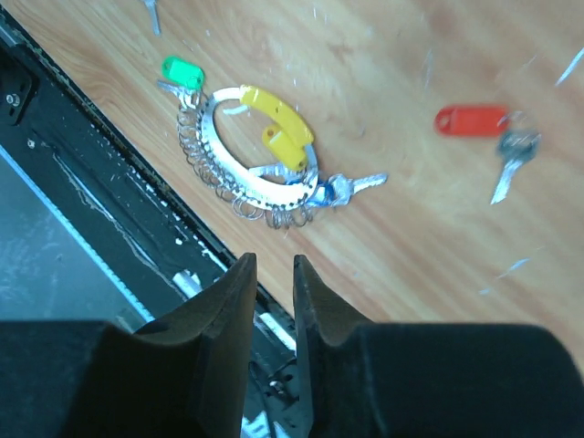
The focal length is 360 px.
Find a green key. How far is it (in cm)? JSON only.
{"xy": [181, 72], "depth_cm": 33.1}
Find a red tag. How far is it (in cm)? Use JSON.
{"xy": [463, 120], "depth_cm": 25.9}
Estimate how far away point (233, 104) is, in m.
0.324
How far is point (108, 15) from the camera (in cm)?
35.1
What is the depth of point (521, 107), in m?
0.249
